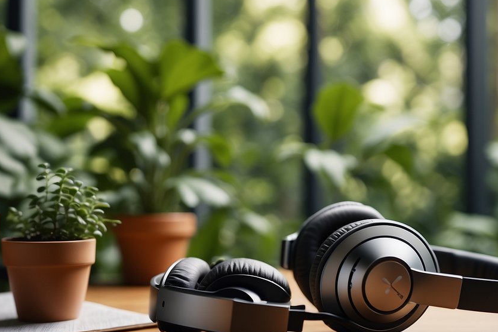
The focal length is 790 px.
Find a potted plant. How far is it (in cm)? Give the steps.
Pixel: (159, 153)
Endpoints: (148, 281), (165, 44)
Apparent size = √((165 - 148)² + (281 - 44)²) = 238 px
Physical size ≈ 24.8 cm
Depth = focal length × physical size / apparent size = 790 × 24.8 / 238 = 82.3 cm
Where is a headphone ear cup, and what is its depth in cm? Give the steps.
Pixel: (320, 234)
Endpoints: (293, 275), (352, 201)
Apparent size = √((352 - 293)² + (275 - 201)²) = 95 px
Physical size ≈ 6.6 cm
Depth = focal length × physical size / apparent size = 790 × 6.6 / 95 = 54.9 cm
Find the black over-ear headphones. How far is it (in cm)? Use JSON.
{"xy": [340, 283], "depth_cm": 47.8}
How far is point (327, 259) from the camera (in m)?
0.486
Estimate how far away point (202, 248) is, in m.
0.894
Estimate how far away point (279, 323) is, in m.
0.476
